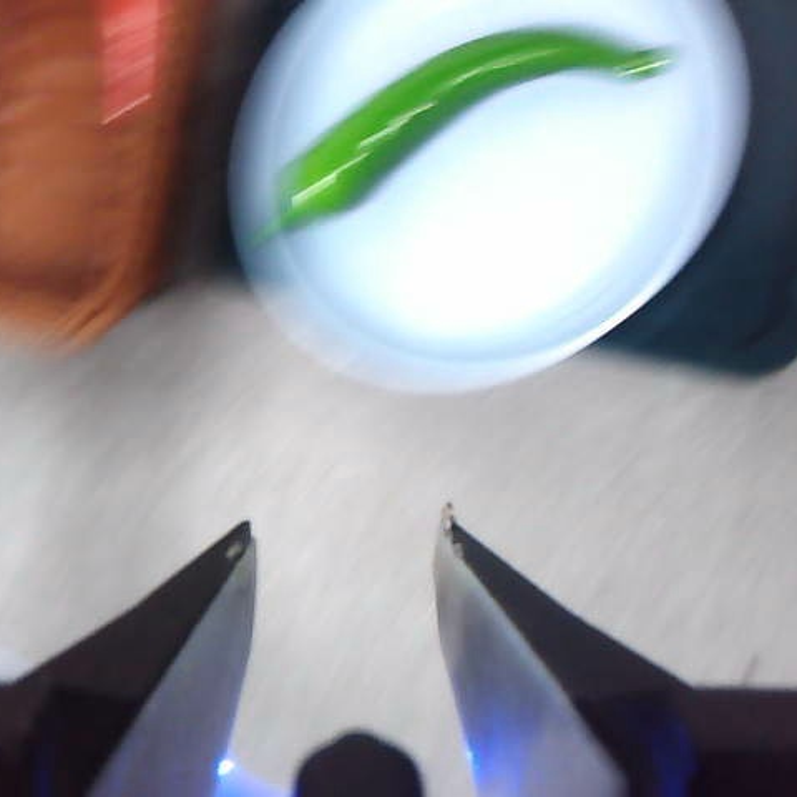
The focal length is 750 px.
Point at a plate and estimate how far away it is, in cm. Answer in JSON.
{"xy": [545, 215], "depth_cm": 30.7}
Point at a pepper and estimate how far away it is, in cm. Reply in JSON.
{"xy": [354, 156], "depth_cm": 31.8}
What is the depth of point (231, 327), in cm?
37.7
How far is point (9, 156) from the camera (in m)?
0.440
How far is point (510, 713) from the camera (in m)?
0.092
